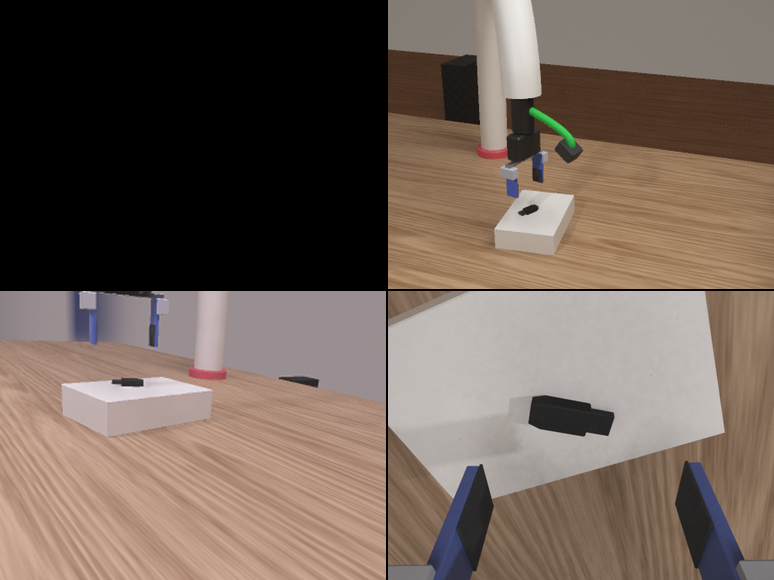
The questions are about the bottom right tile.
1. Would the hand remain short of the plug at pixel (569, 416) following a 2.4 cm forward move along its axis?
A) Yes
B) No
A)
